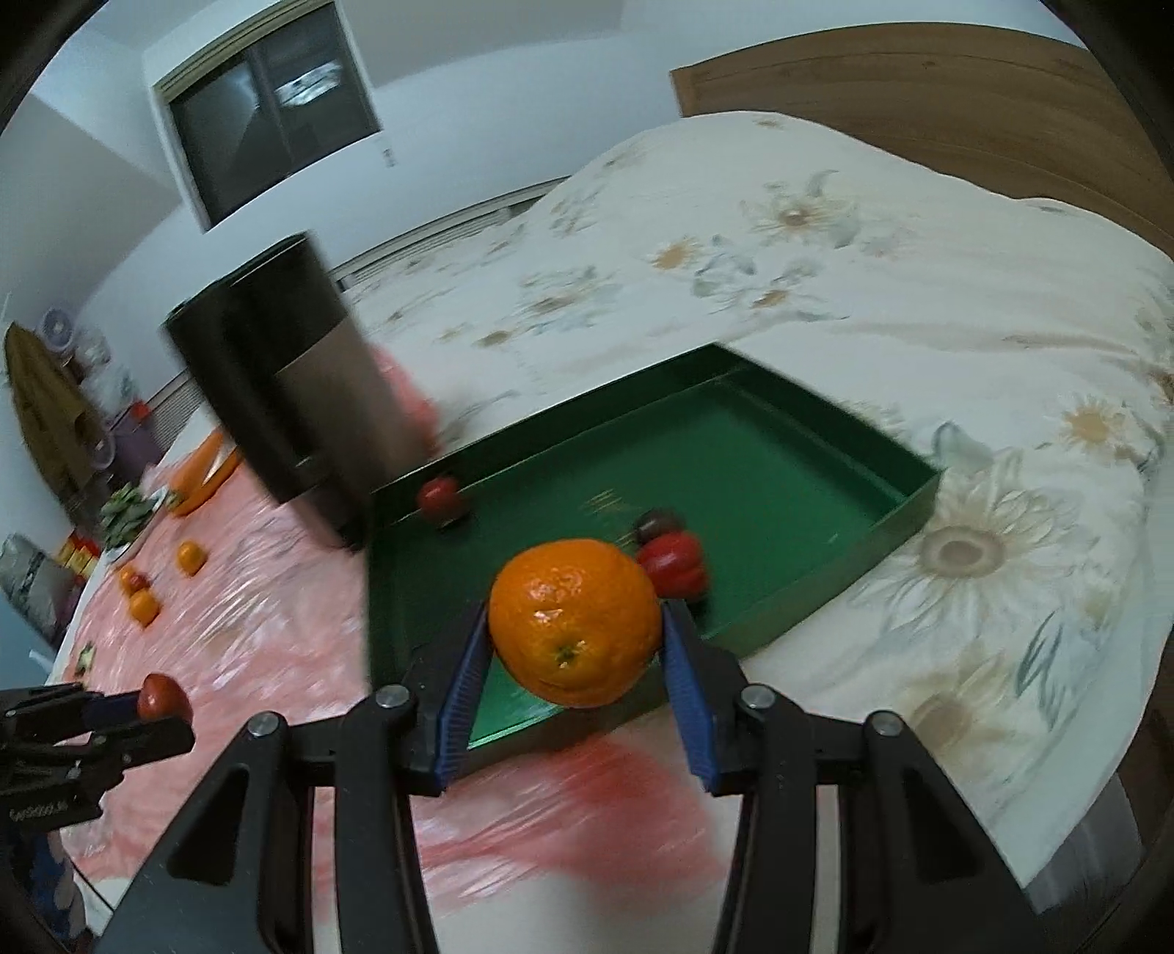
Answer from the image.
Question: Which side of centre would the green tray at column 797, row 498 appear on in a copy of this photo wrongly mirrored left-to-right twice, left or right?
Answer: Right.

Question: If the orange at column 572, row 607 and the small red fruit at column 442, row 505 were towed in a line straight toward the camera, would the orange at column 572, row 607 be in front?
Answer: Yes.

